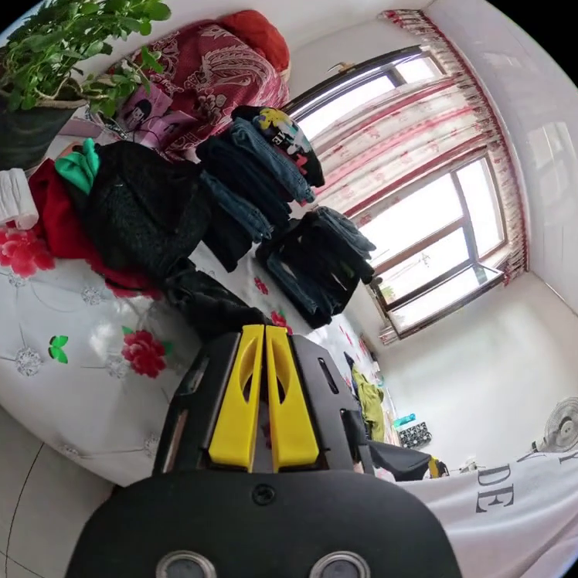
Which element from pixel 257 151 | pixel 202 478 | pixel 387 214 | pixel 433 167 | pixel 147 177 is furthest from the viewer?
pixel 387 214

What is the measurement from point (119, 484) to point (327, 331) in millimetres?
1293

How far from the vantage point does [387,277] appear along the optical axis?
8.543 feet

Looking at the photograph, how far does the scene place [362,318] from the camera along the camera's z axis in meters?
2.59

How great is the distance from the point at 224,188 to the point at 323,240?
43.1 centimetres

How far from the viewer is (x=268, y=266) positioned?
3.138ft

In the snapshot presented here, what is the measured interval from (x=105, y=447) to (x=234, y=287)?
555 millimetres

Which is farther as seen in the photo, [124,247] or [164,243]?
[164,243]

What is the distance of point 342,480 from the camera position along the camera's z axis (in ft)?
0.14

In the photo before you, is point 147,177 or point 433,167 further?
point 433,167

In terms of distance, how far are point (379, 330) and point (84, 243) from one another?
9.479 ft

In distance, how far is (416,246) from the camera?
7.800 ft

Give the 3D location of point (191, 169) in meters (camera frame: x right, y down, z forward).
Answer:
(-0.236, -0.311, 0.476)

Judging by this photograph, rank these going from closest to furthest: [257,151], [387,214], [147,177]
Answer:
[147,177] < [257,151] < [387,214]

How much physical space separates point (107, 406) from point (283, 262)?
80.7 centimetres

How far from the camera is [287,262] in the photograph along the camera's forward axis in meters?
0.92

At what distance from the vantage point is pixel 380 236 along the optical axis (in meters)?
2.34

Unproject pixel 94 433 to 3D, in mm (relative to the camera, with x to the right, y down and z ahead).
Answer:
(-237, 167, 153)

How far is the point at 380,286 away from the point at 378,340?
699 mm

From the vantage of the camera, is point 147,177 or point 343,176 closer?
point 147,177

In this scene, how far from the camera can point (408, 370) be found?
230.4 cm

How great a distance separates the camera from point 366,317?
2.59 metres

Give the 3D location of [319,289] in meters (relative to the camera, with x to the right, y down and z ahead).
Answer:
(0.138, 0.000, 0.976)
